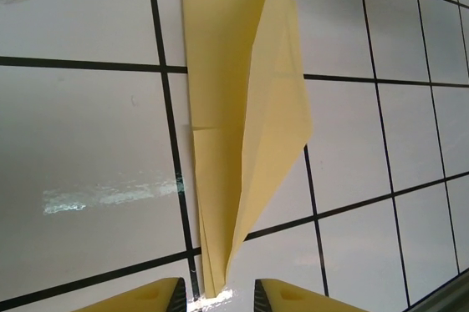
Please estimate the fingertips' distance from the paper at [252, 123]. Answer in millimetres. Estimated at 133 millimeters.
